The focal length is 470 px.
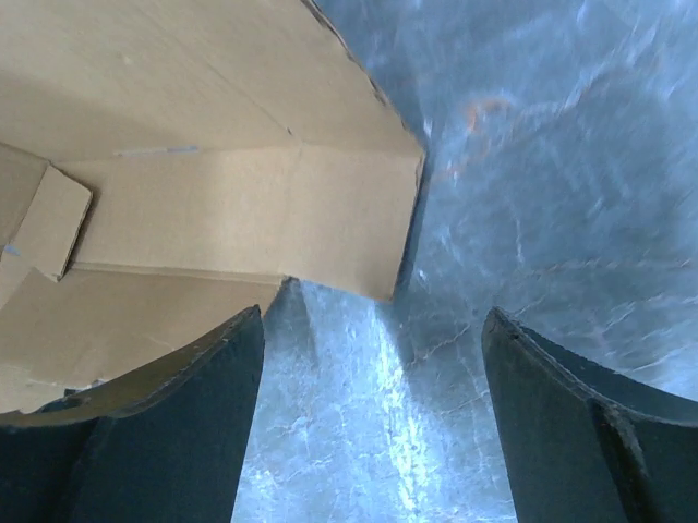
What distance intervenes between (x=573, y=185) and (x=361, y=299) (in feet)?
0.30

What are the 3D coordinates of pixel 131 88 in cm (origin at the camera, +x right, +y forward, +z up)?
(-8.2, 18.4, 6.6)

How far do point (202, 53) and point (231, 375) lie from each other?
0.10 metres

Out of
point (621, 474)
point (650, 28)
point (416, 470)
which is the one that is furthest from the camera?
point (416, 470)

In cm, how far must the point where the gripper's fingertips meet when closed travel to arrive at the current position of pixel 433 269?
4.1

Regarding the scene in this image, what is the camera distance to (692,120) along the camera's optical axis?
0.462ft

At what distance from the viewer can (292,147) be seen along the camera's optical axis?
20.8 cm

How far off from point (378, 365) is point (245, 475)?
0.285 feet

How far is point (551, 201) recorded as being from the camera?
16.0 centimetres

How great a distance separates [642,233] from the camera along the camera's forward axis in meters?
0.15

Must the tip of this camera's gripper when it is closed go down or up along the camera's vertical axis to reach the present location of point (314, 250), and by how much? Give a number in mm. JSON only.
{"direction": "up", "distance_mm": 22}

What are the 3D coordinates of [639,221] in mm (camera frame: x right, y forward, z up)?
(94, 147, 13)

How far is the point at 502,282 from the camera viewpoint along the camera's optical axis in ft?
0.55

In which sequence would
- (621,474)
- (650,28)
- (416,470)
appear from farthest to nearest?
(416,470)
(650,28)
(621,474)

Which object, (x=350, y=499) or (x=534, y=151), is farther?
(x=350, y=499)

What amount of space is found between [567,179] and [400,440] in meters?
0.12

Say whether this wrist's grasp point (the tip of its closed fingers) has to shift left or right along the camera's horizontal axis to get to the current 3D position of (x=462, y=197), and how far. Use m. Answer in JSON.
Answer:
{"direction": "right", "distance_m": 0.035}

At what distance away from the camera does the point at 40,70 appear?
7.26 inches

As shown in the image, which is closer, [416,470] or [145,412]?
[145,412]

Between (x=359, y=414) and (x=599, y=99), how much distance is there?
0.15 metres

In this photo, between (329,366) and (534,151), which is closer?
(534,151)

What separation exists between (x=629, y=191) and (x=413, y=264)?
79 mm

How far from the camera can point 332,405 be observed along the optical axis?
198mm

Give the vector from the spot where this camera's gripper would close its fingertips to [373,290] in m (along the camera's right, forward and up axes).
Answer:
(0.003, 0.040, 0.006)

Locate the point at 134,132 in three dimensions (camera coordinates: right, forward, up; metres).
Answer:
(-0.101, 0.228, 0.061)

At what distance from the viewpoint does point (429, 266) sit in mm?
180

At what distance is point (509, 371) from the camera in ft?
0.38
